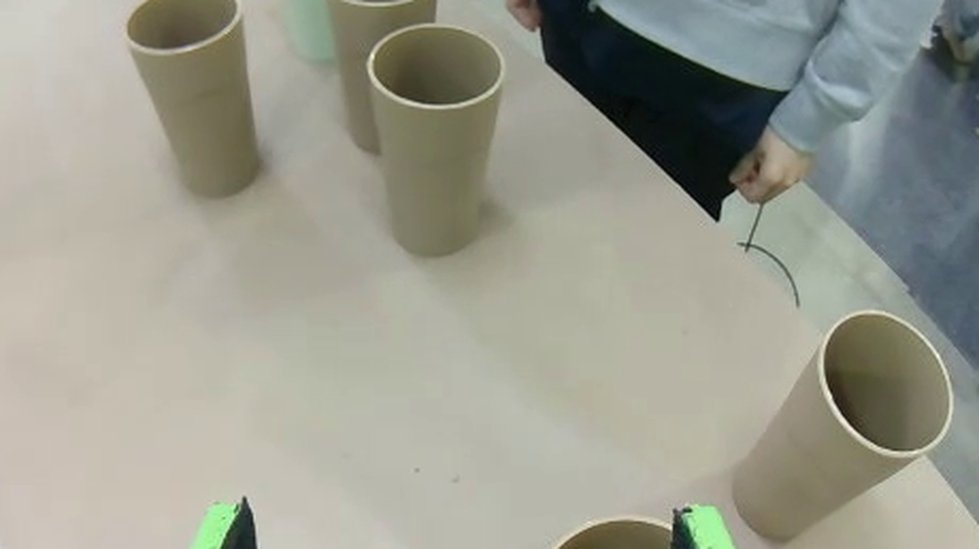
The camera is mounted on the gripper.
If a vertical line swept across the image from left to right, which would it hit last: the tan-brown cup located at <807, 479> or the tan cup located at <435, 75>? The tan-brown cup
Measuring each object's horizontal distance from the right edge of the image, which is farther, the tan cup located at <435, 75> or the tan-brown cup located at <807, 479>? The tan cup
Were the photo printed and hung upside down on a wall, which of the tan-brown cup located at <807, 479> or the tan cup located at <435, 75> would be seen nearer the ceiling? The tan-brown cup
